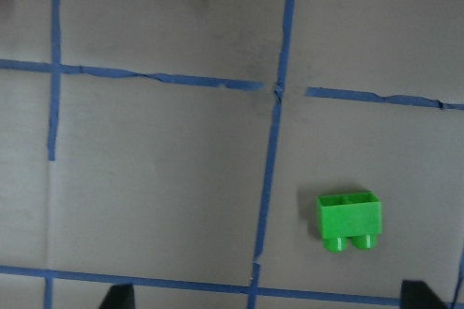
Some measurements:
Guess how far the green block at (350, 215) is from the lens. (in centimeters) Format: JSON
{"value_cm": 46.0}

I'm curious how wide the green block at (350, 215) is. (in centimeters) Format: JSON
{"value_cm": 6.5}

